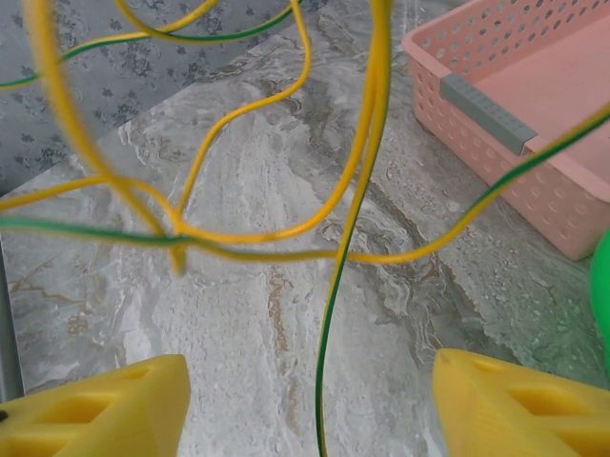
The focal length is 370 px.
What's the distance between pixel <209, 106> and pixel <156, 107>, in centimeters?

Roughly 7.8cm

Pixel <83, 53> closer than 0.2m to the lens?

No

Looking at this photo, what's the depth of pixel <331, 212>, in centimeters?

Roughly 32.4cm

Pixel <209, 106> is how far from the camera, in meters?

Roughly 0.448m

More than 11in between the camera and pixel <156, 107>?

Yes

